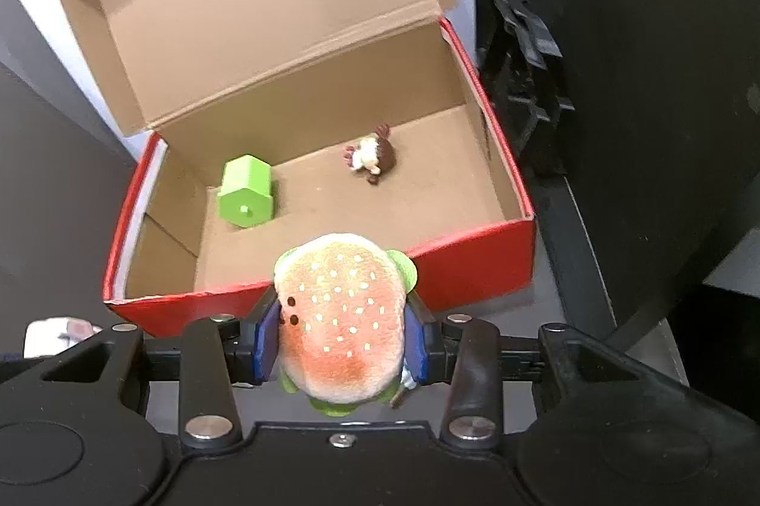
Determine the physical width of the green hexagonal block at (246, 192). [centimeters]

5.6 cm

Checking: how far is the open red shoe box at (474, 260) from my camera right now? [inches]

10.3 in

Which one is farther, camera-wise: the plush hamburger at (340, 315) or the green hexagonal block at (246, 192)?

the green hexagonal block

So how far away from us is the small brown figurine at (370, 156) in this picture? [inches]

16.0 in

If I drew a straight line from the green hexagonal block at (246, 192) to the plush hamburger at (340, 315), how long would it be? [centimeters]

31.0 cm

